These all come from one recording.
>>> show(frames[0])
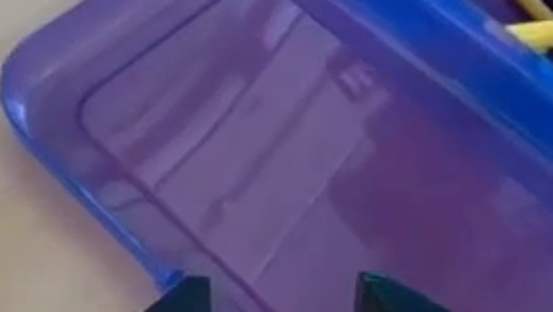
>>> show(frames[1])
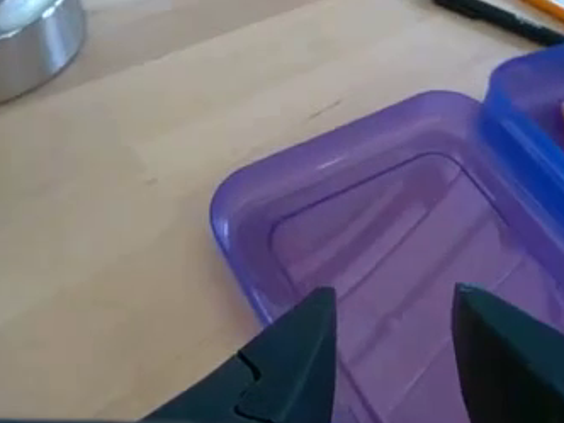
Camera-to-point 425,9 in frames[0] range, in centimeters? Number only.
27.2
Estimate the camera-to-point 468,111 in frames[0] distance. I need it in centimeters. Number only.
27.8
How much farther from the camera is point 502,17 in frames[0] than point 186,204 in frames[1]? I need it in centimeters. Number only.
9.0
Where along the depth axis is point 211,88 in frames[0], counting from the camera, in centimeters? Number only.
25.1
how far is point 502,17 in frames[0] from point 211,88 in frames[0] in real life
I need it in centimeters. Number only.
15.5
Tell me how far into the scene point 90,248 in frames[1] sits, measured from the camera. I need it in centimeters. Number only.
21.9
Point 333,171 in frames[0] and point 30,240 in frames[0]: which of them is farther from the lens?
point 333,171 in frames[0]
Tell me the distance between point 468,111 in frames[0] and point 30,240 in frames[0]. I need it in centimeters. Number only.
17.6
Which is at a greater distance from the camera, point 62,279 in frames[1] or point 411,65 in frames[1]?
point 411,65 in frames[1]
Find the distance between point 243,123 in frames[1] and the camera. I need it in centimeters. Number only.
27.1
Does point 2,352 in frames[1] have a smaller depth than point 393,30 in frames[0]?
yes
